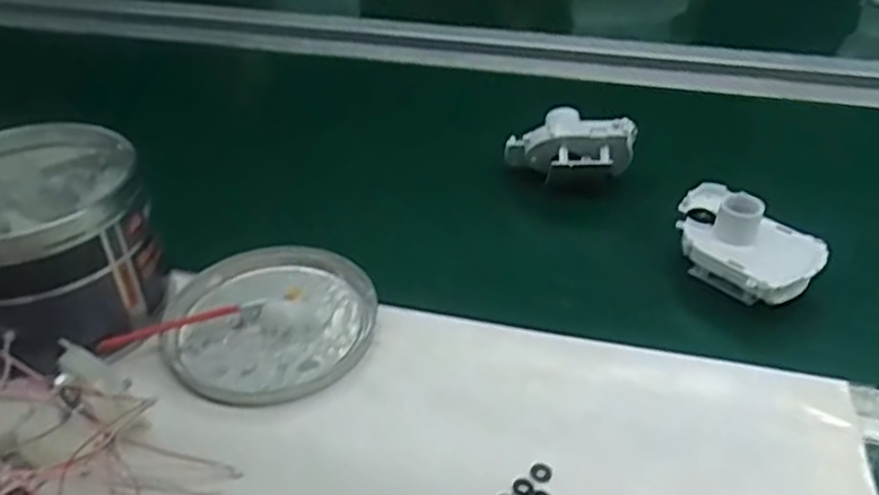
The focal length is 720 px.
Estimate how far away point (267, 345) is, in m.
0.451
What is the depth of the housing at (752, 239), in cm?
48.7
